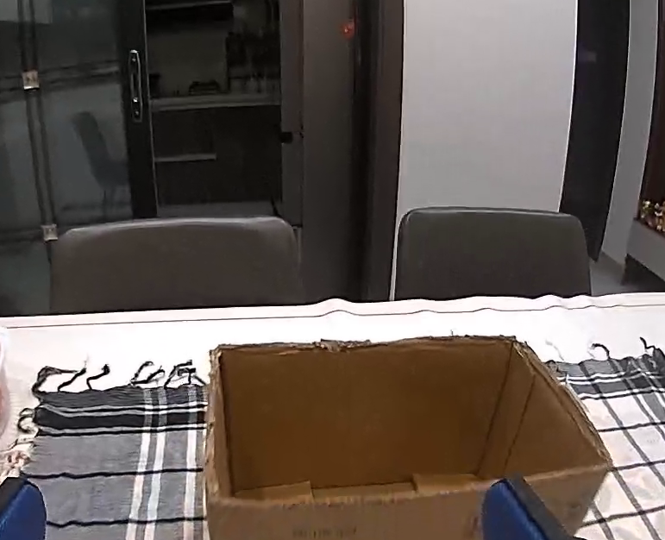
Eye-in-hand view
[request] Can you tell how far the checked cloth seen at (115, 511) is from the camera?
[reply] 383 mm
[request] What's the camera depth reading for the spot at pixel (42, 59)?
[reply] 1328 mm
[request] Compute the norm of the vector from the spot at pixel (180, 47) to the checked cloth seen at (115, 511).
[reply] 3489 mm
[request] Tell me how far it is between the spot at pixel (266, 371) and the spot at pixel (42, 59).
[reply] 1441 mm
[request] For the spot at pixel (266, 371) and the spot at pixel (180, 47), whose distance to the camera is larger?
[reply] the spot at pixel (180, 47)
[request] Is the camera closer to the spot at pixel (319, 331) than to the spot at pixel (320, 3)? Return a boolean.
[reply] true
